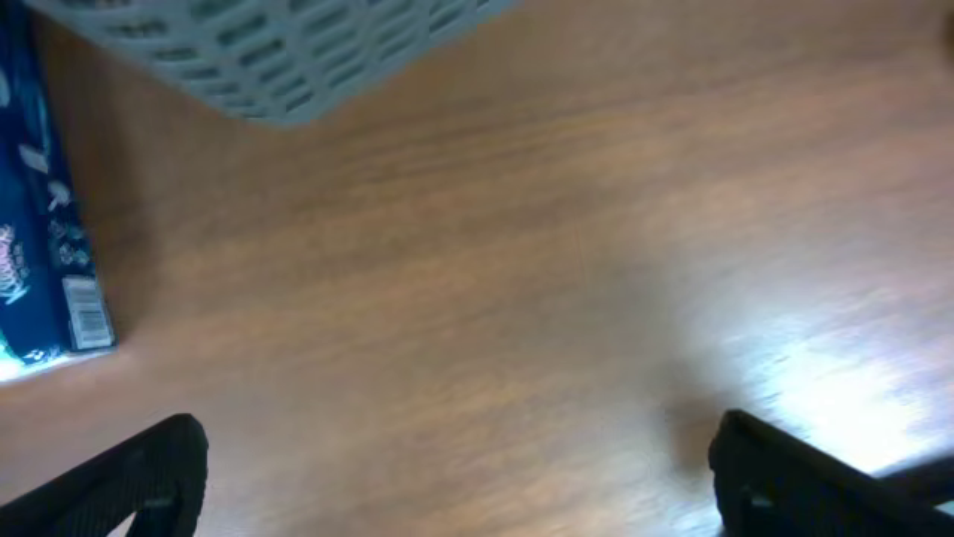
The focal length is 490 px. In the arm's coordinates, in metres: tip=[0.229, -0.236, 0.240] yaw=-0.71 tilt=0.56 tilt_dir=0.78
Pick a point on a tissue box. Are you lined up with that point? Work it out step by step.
Tissue box: pixel (54, 318)
Spot straight below the gripper: (457, 353)
Error right in the picture ≈ -0.240 m
Error up in the picture ≈ 0.020 m
Picture right, in the arm's axes = (cos(yaw), sin(yaw)) = (cos(-0.71), sin(-0.71)) = (0.758, -0.652)
Picture up, in the arm's axes = (-sin(yaw), cos(yaw)) = (0.652, 0.758)
Move = error right · picture right + error up · picture up = -0.240 · (0.758, -0.652) + 0.020 · (0.652, 0.758) = (-0.169, 0.172) m
New position = tip + move = (0.229, -0.236) + (-0.169, 0.172) = (0.060, -0.064) m
Length of the move = √((-0.169)² + 0.172²) = 0.241 m
Lined up (within 0.02 m)? 0.241 ≥ 0.02, so no
